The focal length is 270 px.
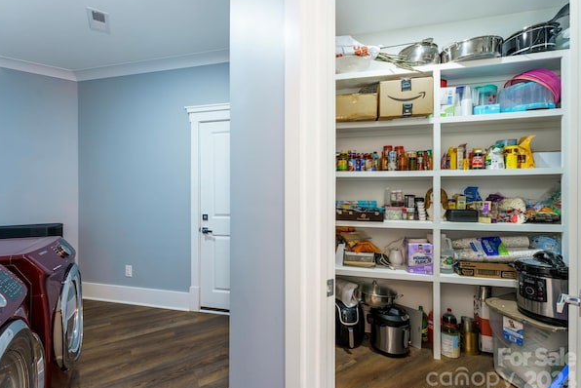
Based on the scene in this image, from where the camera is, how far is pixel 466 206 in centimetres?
211

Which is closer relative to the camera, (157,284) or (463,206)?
(463,206)

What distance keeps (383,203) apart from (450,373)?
1293 mm

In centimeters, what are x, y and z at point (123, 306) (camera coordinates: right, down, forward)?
(-180, 121, 291)

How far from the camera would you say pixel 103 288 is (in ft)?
10.0

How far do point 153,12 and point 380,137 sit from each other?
6.83 ft

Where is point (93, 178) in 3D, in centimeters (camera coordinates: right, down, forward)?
(-225, -17, 310)

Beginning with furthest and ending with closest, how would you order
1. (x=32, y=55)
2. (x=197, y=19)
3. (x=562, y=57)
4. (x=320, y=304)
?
1. (x=32, y=55)
2. (x=197, y=19)
3. (x=562, y=57)
4. (x=320, y=304)

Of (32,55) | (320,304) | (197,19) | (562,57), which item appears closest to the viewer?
(320,304)

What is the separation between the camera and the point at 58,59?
111 inches

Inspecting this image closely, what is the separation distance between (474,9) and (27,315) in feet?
11.0

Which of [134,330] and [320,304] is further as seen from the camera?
[134,330]

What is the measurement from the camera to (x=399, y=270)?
7.08 feet

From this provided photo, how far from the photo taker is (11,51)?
2.62 metres

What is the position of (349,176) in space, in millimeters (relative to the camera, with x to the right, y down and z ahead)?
(473, -136, 2220)

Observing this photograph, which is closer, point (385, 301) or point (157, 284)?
point (385, 301)

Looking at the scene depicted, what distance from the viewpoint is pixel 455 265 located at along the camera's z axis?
2098mm

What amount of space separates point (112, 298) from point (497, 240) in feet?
12.3

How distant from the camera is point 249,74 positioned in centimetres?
126

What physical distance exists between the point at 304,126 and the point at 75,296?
1.92 metres

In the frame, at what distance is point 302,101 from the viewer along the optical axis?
2.86 ft

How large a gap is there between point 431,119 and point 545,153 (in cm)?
80

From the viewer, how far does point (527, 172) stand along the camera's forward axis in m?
1.87
